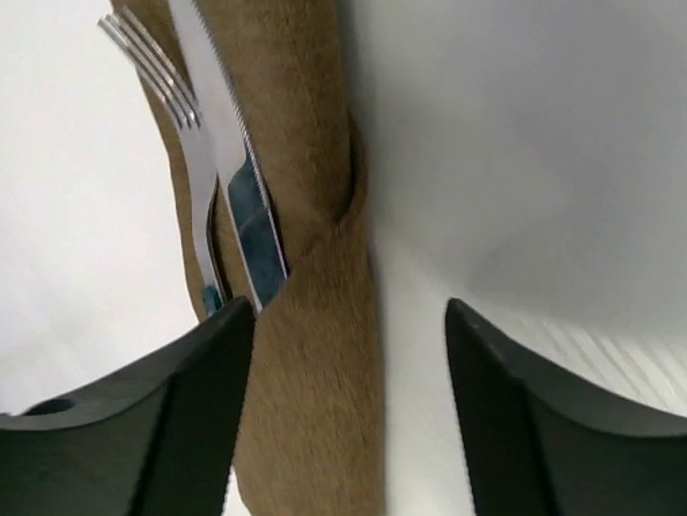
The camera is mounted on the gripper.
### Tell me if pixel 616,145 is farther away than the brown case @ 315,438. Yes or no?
No

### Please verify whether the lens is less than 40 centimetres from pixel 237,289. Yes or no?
Yes

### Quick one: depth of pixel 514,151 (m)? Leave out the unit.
0.127

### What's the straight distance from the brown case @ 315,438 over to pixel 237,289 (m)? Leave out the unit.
0.061

